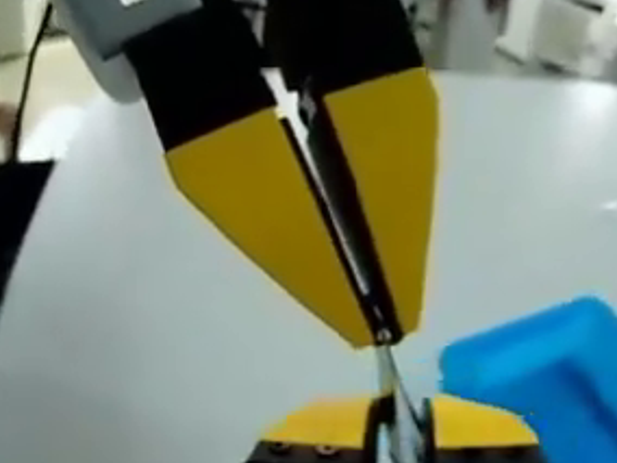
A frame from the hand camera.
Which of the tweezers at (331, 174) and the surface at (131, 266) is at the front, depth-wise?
tweezers at (331, 174)
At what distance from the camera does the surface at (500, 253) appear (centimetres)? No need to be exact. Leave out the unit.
38
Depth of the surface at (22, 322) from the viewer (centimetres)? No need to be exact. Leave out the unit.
29
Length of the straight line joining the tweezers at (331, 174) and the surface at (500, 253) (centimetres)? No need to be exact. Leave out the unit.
33
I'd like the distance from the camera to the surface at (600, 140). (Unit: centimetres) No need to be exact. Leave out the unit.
60
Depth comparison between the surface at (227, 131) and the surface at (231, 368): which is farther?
surface at (231, 368)
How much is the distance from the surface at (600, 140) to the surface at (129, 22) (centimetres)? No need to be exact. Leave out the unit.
71
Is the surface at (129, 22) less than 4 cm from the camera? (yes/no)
No
